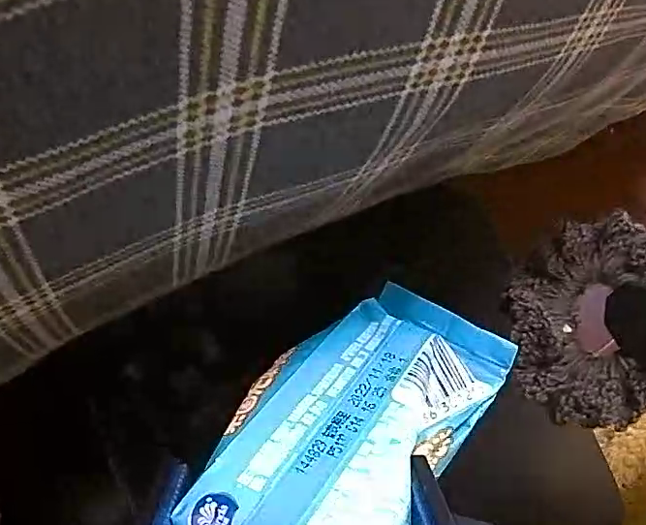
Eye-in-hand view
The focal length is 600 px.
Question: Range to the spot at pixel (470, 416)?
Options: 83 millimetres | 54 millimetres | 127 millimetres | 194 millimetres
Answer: 127 millimetres

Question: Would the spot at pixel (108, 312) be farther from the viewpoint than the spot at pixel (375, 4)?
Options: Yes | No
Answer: Yes

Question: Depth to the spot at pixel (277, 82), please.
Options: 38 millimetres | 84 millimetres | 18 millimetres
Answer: 84 millimetres

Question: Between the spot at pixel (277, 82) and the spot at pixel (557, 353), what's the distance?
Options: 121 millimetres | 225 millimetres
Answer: 121 millimetres

